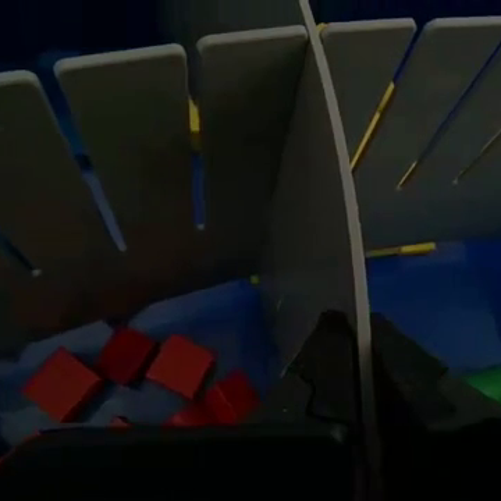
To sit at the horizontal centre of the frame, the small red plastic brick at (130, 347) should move right.
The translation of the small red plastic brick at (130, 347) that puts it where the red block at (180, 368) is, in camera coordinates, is 2.9 centimetres right, 1.2 centimetres down and 0.1 centimetres back.
